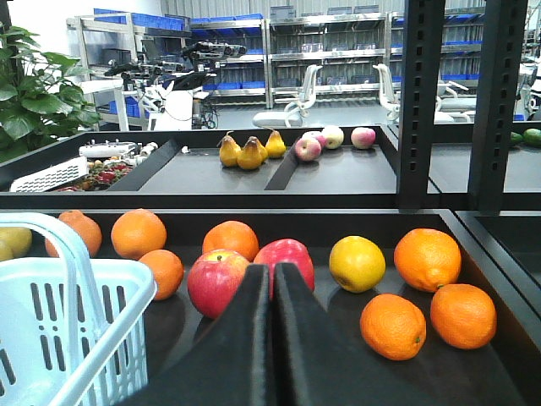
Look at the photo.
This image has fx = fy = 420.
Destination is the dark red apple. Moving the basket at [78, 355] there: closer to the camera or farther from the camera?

Farther

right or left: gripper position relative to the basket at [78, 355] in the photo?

Right

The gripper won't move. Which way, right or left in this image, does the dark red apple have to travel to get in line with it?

Right

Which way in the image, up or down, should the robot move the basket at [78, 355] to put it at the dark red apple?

Up

